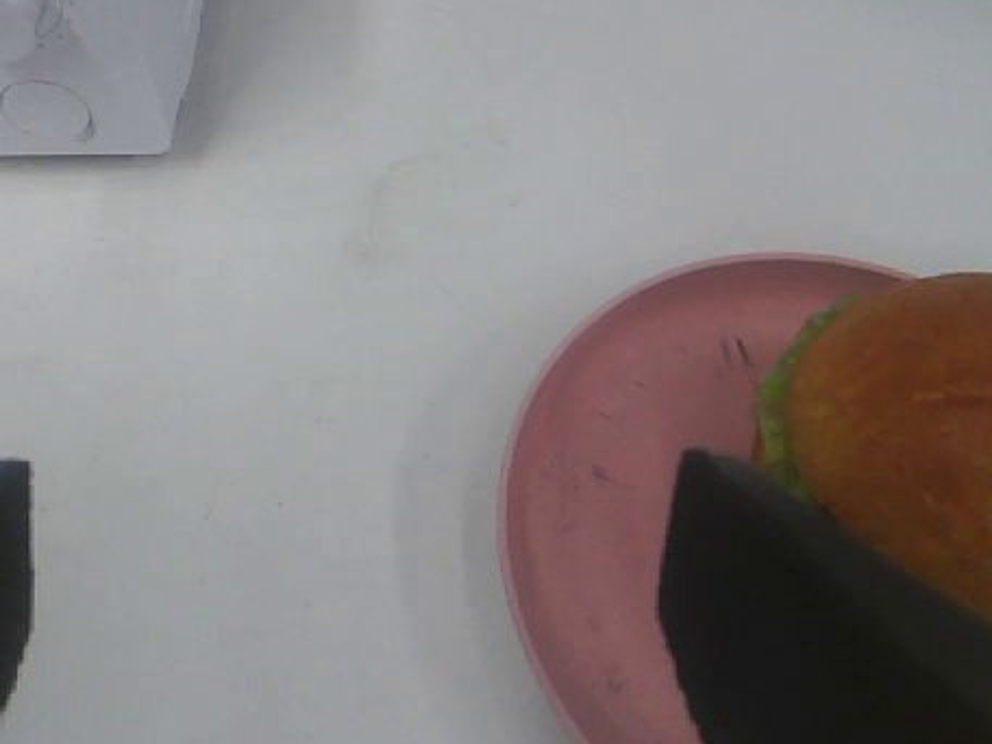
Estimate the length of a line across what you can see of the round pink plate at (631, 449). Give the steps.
Actual size ≈ 17.5 cm
Edge pixels: (581, 740), (738, 258)
Size in the image = √((738 - 581)² + (740 - 258)²) = 507 px
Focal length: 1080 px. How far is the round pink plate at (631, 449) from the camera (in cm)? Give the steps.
Distance from the camera = focal length × actual size / size in the image = 1080 × 17.5 / 507 = 37.3 cm
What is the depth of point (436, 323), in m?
0.425
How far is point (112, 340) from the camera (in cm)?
43.0
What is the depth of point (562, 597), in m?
0.360
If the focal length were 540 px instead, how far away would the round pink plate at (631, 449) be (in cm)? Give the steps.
Distance from the camera = focal length × actual size / size in the image = 540 × 17.5 / 507 = 18.6 cm
